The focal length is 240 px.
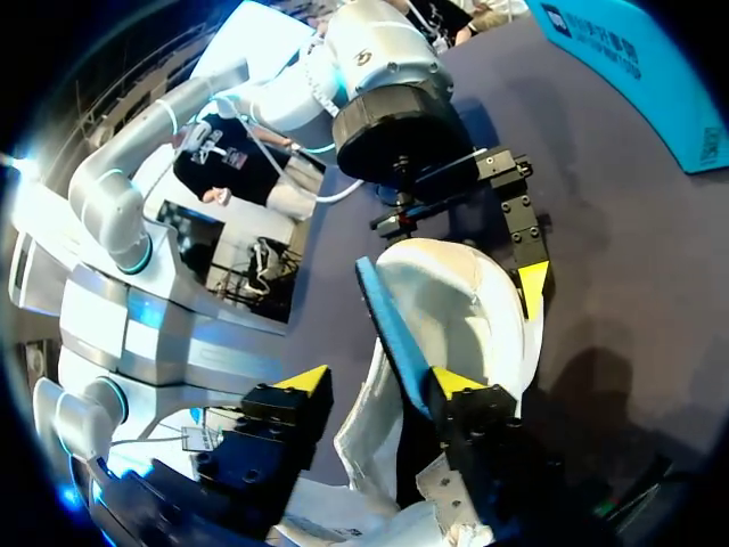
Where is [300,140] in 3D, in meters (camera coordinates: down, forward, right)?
(-0.173, 0.249, -0.100)

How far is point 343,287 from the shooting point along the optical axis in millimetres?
351

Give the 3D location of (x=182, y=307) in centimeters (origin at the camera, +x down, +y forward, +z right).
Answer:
(7.5, 49.9, -55.3)

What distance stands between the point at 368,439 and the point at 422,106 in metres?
0.179

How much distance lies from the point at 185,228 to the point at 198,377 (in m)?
2.256

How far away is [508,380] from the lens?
0.094 metres

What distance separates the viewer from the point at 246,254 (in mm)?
2420

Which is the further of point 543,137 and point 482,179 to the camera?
point 543,137

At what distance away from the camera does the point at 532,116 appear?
190 millimetres

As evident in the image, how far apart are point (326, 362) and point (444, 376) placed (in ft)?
0.856

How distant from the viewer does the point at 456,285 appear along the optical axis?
4.09 inches

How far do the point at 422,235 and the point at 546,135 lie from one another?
0.625ft

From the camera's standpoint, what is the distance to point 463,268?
0.104 m

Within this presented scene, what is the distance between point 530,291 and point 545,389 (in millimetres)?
77

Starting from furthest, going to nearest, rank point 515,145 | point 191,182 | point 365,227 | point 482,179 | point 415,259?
point 191,182, point 365,227, point 515,145, point 482,179, point 415,259

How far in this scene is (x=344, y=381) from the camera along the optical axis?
286 mm

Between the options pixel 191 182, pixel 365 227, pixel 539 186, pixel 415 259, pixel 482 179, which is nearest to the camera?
pixel 415 259

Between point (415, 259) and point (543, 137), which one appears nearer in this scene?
point (415, 259)

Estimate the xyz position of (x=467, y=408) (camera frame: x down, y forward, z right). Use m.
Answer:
(0.047, 0.075, 0.032)

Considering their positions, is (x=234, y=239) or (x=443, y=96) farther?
(x=234, y=239)

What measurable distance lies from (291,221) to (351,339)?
114.45 inches

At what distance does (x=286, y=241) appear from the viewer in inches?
111.58

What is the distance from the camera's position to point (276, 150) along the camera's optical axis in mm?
1087
